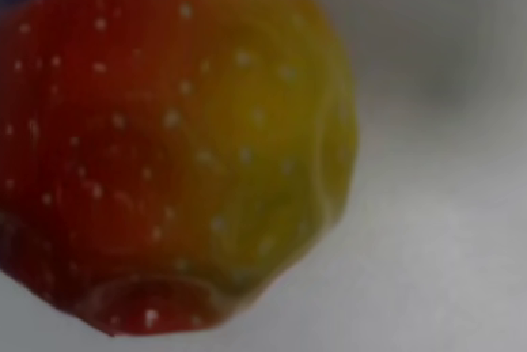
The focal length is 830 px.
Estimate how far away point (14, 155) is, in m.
0.109
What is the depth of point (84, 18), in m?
0.108
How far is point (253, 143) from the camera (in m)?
0.107
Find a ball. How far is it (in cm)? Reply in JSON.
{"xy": [150, 122], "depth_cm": 10.5}
